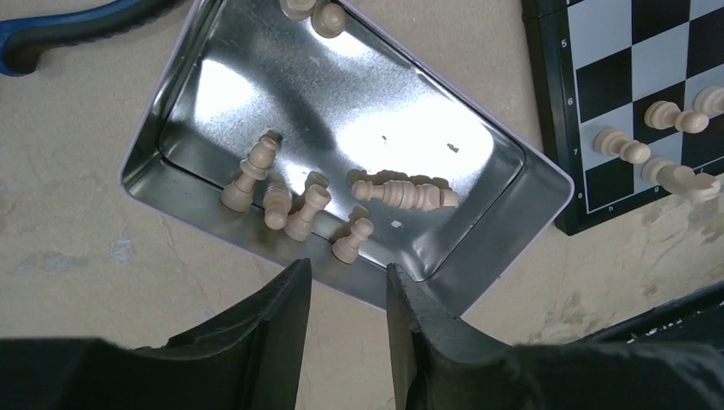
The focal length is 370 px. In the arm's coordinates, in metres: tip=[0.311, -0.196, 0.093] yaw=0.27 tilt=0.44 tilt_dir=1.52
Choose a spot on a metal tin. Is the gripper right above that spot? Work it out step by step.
Metal tin: pixel (512, 183)
Going straight down, the gripper lands at: (333, 193)
Error right in the image ≈ 0.113 m
Error up in the image ≈ 0.002 m
Image right, in the arm's axes = (cos(yaw), sin(yaw)) = (cos(0.27), sin(0.27)) = (0.964, 0.267)
Image up, in the arm's axes = (-sin(yaw), cos(yaw)) = (-0.267, 0.964)
Move = error right × image right + error up × image up = 0.113 × (0.964, 0.267) + 0.002 × (-0.267, 0.964) = (0.108, 0.032) m
Goal = tip + move = (0.311, -0.196) + (0.108, 0.032) = (0.419, -0.164) m
Length of the move = √(0.108² + 0.032²) = 0.113 m
Lined up (within 0.02 m)? 0.113 ≥ 0.02, so no
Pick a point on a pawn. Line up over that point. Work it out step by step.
Pawn: pixel (352, 242)
Going straight down, the gripper lands at: (333, 193)
Error right in the image ≈ 0.010 m
Error up in the image ≈ -0.028 m
Image right, in the arm's axes = (cos(yaw), sin(yaw)) = (cos(0.27), sin(0.27)) = (0.964, 0.267)
Image up, in the arm's axes = (-sin(yaw), cos(yaw)) = (-0.267, 0.964)
Move = error right × image right + error up × image up = 0.010 × (0.964, 0.267) + (-0.028) × (-0.267, 0.964) = (0.017, -0.024) m
Goal = tip + move = (0.311, -0.196) + (0.017, -0.024) = (0.328, -0.220) m
Length of the move = √(0.017² + (-0.024)²) = 0.029 m
Lined up to begin with (within 0.02 m)? 0.029 ≥ 0.02, so no
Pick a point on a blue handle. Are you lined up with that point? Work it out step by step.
Blue handle: pixel (68, 26)
Going straight down, the gripper lands at: (333, 193)
Error right in the image ≈ -0.107 m
Error up in the image ≈ 0.088 m
Image right, in the arm's axes = (cos(yaw), sin(yaw)) = (cos(0.27), sin(0.27)) = (0.964, 0.267)
Image up, in the arm's axes = (-sin(yaw), cos(yaw)) = (-0.267, 0.964)
Move = error right × image right + error up × image up = -0.107 × (0.964, 0.267) + 0.088 × (-0.267, 0.964) = (-0.127, 0.056) m
Goal = tip + move = (0.311, -0.196) + (-0.127, 0.056) = (0.184, -0.140) m
Length of the move = √((-0.127)² + 0.056²) = 0.139 m
Lined up (within 0.02 m)? 0.139 ≥ 0.02, so no
